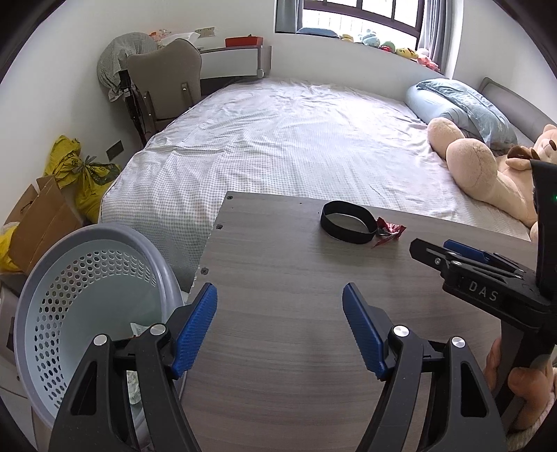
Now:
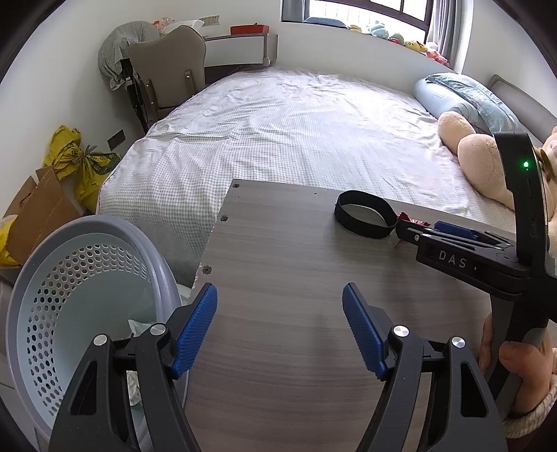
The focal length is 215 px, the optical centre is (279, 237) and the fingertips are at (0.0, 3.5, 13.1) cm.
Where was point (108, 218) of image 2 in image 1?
[114, 225]
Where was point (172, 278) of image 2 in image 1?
[175, 281]
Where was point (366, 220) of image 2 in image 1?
[348, 227]
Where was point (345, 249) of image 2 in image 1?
[329, 252]
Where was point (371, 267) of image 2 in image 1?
[353, 268]
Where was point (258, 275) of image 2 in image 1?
[250, 275]
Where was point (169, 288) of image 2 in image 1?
[173, 291]
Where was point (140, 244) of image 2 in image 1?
[145, 249]
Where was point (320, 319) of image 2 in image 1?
[313, 319]
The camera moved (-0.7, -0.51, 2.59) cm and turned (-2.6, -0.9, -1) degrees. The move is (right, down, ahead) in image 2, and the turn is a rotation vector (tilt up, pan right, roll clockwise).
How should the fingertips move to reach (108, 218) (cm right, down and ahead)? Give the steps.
In image 1: (114, 225)
Lens distortion: too large to triangulate
Depth by eye: about 17.0 cm
Right of the camera: about -17.9 cm
Down from the camera: about -2.0 cm
From the fingertips = (right, down, depth) - fingertips = (-17.9, -2.0, 17.0) - (0.0, 3.5, 13.1) = (-17.9, -5.5, 3.9) cm
Is that point where the fingertips would close? no
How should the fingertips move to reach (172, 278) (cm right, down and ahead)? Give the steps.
In image 1: (175, 281)
Lens distortion: too large to triangulate
Depth by eye: about 15.4 cm
Right of the camera: about -8.5 cm
Down from the camera: about 3.3 cm
From the fingertips = (right, down, depth) - fingertips = (-8.5, 3.3, 15.4) - (0.0, 3.5, 13.1) = (-8.5, -0.2, 2.3) cm
Is that point where the fingertips would close? no
